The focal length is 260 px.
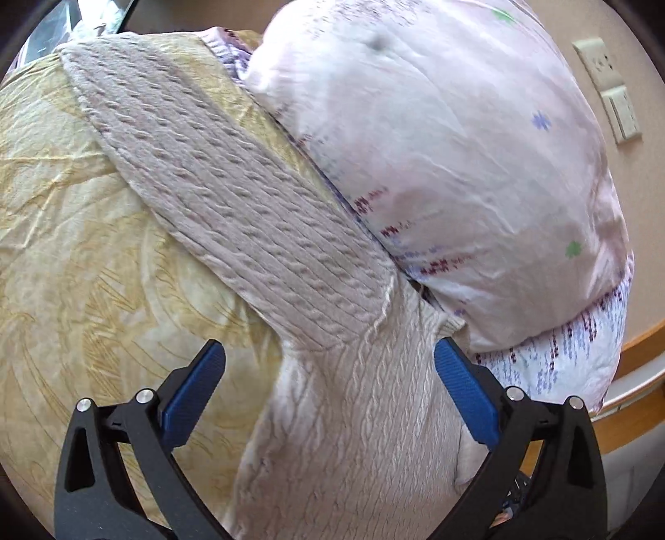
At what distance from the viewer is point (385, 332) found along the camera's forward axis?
0.720 ft

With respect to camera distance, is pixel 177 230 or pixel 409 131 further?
pixel 409 131

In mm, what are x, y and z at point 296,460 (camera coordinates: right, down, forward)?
(-19, 106, 113)

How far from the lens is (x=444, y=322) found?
0.910 ft

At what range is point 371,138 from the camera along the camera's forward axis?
0.590ft

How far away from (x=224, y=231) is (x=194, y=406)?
0.322ft

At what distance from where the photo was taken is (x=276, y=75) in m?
0.175

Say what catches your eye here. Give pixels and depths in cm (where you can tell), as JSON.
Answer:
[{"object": "pink floral pillow", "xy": [437, 146], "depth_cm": 16.6}, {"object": "beige cable-knit sweater", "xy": [353, 416]}, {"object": "yellow patterned bedspread", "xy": [83, 270]}]

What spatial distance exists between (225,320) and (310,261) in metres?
0.080

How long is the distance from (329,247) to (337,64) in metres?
0.156

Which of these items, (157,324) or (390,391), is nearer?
(157,324)

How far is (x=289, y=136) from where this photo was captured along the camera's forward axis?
0.217 meters

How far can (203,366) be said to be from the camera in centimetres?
8.2

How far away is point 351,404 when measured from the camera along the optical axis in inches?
6.34

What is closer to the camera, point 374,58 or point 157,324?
point 157,324

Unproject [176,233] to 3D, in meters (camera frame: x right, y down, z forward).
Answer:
(-0.080, -0.020, 0.114)

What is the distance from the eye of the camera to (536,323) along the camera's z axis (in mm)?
255

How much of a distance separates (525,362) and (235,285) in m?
0.454
